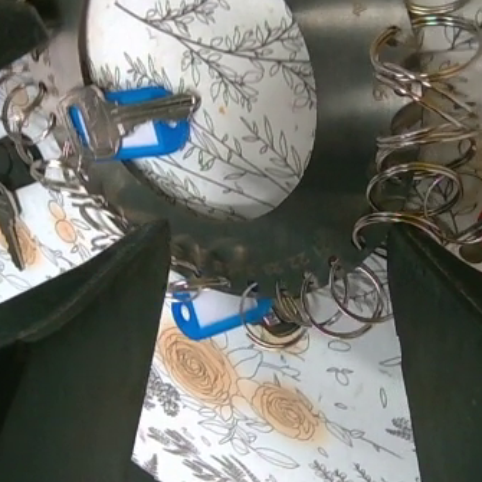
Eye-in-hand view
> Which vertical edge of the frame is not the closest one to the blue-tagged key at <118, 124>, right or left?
Right
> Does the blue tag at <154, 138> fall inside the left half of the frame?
Yes
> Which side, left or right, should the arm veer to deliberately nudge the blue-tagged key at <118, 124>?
Left
